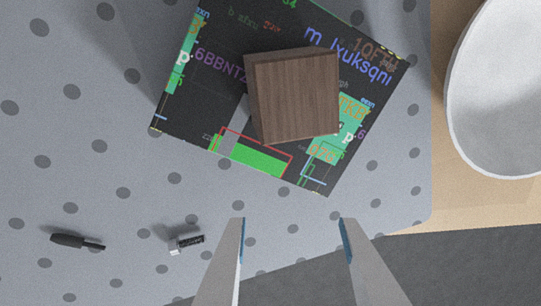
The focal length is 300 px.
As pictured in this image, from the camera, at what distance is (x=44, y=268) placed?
0.857 ft

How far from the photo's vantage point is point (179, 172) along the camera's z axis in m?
0.250

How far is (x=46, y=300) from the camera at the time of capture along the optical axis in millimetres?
274

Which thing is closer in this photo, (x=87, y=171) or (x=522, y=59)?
(x=87, y=171)

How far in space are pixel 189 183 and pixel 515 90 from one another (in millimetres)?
302

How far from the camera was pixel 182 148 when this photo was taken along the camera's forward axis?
243 mm

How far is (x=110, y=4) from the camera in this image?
0.650 ft

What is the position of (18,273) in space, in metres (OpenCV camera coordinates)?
(-0.215, 0.103, 0.258)

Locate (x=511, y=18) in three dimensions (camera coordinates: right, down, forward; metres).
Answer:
(0.196, -0.109, 0.247)

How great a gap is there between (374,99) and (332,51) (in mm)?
74

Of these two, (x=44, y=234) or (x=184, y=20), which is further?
(x=44, y=234)

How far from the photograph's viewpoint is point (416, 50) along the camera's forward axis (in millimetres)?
247

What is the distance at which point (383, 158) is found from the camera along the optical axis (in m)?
0.280

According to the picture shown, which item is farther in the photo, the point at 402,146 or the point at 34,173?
the point at 402,146

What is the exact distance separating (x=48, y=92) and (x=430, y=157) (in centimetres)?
32.2

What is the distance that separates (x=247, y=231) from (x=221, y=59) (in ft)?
0.545

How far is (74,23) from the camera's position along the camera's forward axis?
0.198m
